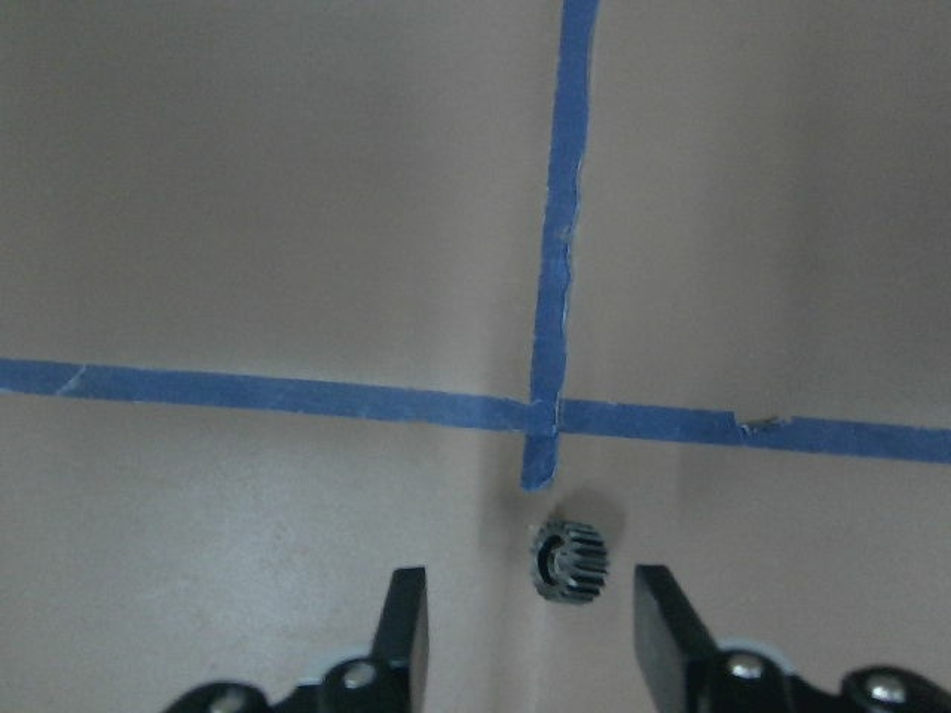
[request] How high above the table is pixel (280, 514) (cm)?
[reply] 0.0
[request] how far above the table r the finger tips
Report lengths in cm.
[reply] 4.4
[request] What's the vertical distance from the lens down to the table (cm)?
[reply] 20.1
